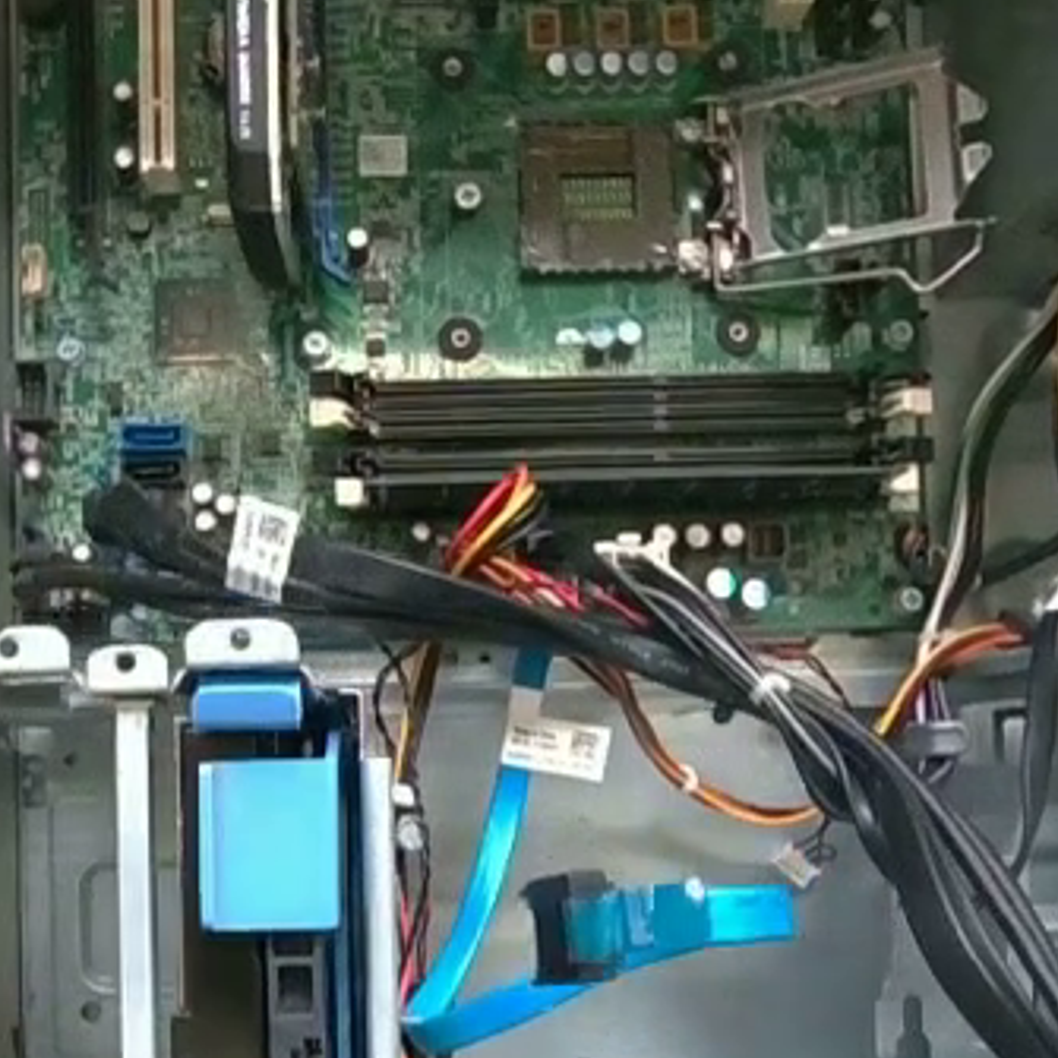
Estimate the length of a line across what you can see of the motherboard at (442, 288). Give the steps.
Actual size ≈ 24.2 cm
Endpoints: (18, 286), (918, 292)
Size in pixels = √((918 − 18)² + (292 − 286)²) = 900 px
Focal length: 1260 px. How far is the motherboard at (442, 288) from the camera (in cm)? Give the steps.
Depth = focal length × actual size / size in pixels = 1260 × 24.2 / 900 = 33.9 cm
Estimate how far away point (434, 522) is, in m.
0.333
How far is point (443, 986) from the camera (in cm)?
27.4
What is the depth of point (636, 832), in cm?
35.2
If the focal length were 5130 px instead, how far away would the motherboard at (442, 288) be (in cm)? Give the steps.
Depth = focal length × actual size / size in pixels = 5130 × 24.2 / 900 = 137.9 cm
